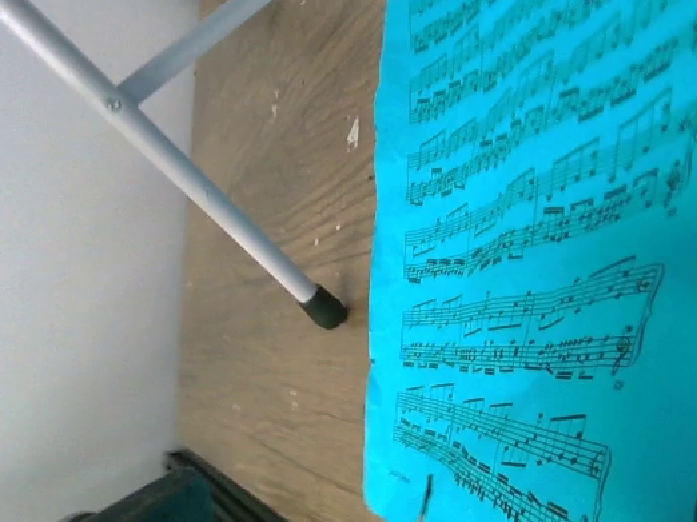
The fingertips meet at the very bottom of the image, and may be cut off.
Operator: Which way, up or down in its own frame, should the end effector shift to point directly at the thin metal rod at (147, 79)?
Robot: up
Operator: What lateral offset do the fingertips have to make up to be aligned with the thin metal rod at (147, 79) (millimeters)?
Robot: left by 130
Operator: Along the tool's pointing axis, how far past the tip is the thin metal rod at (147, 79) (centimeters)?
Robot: 19
